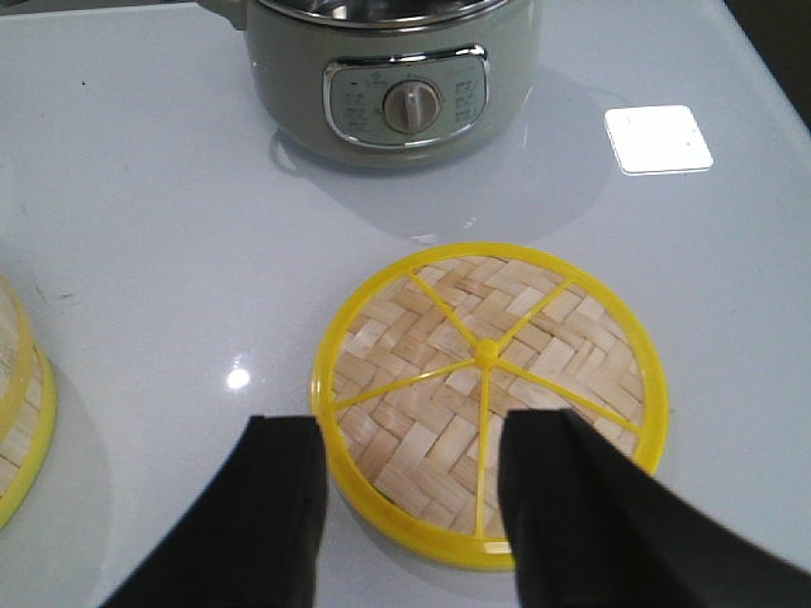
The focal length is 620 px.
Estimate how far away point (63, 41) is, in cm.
66.9
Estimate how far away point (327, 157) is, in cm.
54.9
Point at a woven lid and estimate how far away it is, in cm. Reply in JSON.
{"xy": [472, 332], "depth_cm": 39.2}
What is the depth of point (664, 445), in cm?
37.8
